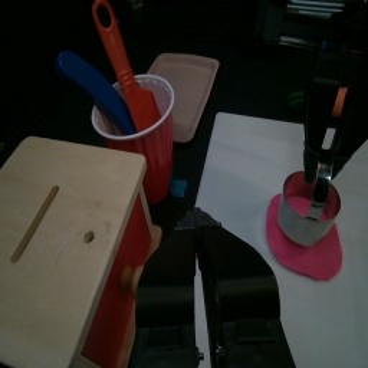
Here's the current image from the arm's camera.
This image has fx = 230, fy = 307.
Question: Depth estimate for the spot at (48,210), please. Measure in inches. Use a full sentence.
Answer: The depth of the spot at (48,210) is 7.4 in.

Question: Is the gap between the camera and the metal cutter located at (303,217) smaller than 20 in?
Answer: yes

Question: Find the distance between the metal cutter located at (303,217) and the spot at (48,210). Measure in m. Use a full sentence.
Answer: Taking depth into account, the metal cutter located at (303,217) and the spot at (48,210) are 0.239 m apart.

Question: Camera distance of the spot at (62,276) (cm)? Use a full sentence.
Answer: The spot at (62,276) appears at a camera distance of 16.0 cm.

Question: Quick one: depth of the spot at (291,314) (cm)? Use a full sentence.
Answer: From where the picture was taken, the spot at (291,314) is about 22.7 cm away.

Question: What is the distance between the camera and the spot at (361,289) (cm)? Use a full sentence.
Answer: Along the camera's viewing axis, the spot at (361,289) is 23.2 cm out.

